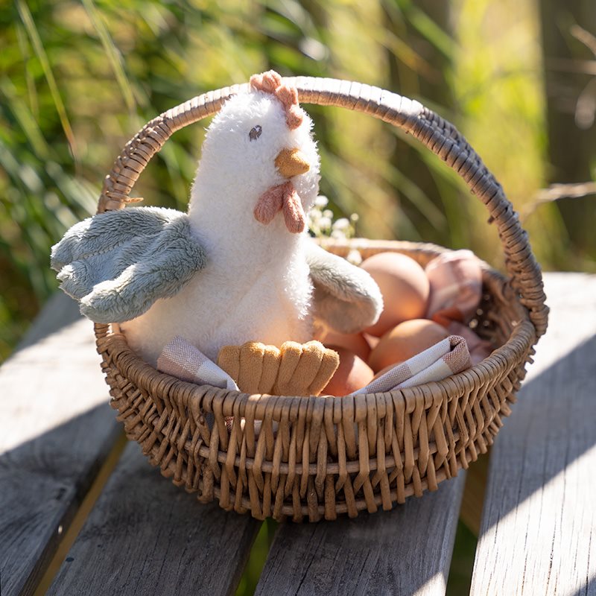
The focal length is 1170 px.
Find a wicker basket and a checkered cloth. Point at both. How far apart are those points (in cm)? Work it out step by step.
Wicker basket: pixel (330, 427), depth ~ 67.6 cm
Checkered cloth: pixel (392, 380), depth ~ 71.1 cm
Difference in the image plane ~ 4.6 cm
Depth difference = 71.1 - 67.6 = 3.5 cm
Straight-line distance = sqrt(difference in the image plane**2 + depth difference**2) = sqrt(4.6**2 + 3.5**2) = 5.8 cm
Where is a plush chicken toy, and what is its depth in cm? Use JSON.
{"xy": [223, 245], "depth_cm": 74.5}
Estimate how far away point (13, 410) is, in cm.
87.2
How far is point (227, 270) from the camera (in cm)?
74.6
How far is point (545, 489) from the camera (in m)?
0.778
